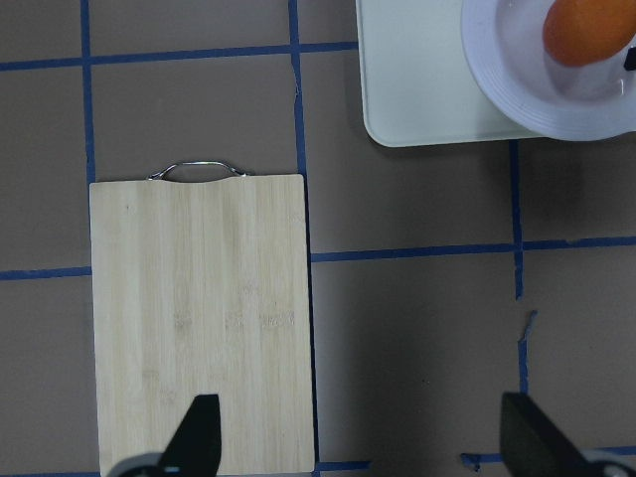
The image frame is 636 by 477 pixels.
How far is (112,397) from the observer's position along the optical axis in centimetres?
52.1

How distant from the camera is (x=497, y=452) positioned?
52.0 cm

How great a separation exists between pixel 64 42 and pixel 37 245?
9.31 inches

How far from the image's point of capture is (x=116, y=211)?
1.714 ft

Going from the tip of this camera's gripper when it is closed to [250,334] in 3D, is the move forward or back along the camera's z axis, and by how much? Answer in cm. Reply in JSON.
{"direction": "forward", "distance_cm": 35.8}

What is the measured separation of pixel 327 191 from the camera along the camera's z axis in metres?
0.524

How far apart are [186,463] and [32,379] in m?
0.524

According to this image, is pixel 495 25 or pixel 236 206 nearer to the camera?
pixel 495 25

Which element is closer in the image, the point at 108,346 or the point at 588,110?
the point at 588,110

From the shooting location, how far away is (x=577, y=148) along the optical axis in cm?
51.6

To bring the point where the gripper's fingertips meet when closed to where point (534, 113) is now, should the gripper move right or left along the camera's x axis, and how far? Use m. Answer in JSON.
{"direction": "right", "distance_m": 0.190}

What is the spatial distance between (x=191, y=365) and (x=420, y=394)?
261 mm

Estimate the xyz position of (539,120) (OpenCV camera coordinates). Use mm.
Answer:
(207, -113, 436)

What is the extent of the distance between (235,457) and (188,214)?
0.912 ft

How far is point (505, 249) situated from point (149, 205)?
0.404m

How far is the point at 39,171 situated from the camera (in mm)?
529

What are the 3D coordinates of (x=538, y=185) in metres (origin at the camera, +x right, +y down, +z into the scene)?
(0.244, -0.062, 0.517)

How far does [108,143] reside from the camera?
52.7 centimetres

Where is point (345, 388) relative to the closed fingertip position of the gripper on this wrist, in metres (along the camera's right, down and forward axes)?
(0.016, 0.110, 0.364)

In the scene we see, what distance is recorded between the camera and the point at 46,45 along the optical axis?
528 mm

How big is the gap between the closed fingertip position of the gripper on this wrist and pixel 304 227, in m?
0.368

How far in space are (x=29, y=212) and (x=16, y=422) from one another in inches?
9.61

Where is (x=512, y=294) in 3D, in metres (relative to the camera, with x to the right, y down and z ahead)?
(0.215, 0.061, 0.517)

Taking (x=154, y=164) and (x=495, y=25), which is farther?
(x=154, y=164)

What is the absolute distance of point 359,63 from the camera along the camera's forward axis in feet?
1.717
